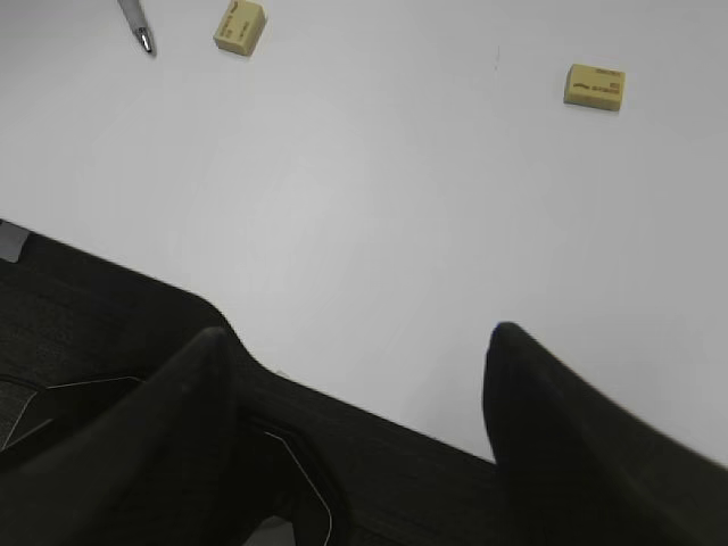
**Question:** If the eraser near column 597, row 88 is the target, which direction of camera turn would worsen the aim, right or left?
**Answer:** left

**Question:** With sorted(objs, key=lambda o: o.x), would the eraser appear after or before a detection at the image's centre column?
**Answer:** after

